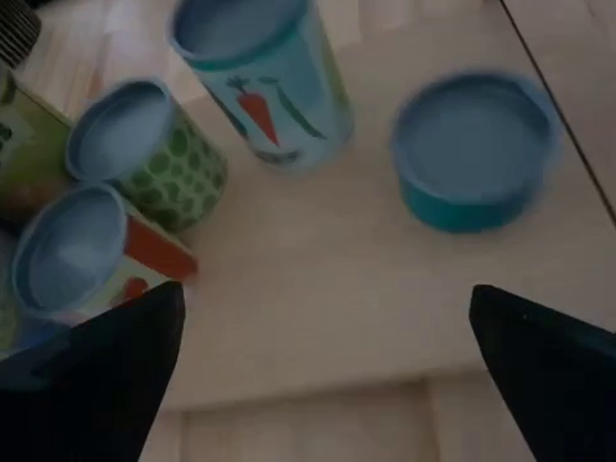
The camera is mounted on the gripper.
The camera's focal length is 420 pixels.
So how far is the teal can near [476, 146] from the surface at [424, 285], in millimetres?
approx 64 mm
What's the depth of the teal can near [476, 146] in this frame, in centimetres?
Around 17.8 cm.
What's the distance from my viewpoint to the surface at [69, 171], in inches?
That's 8.1 in.
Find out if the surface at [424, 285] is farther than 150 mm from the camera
yes
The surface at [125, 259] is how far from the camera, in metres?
Around 0.177 m.
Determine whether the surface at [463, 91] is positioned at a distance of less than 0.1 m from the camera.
no
